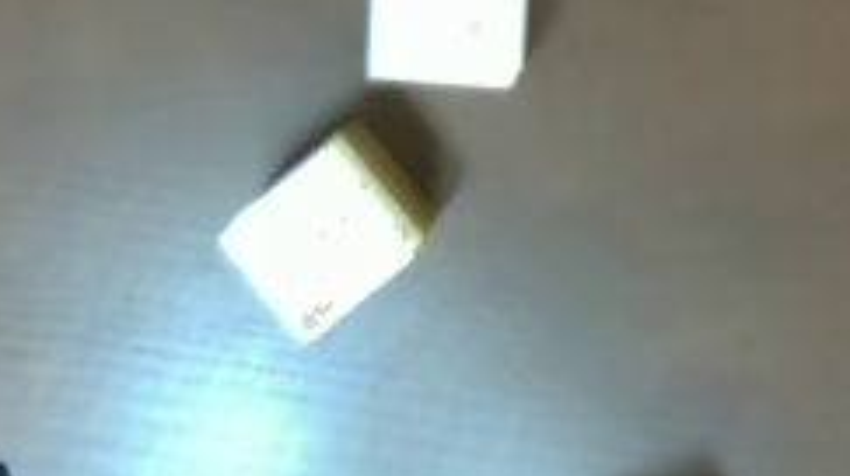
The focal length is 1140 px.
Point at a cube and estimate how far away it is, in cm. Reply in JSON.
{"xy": [327, 239], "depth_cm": 23.5}
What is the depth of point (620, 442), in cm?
27.3
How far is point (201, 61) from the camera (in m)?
0.262
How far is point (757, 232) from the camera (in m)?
0.267
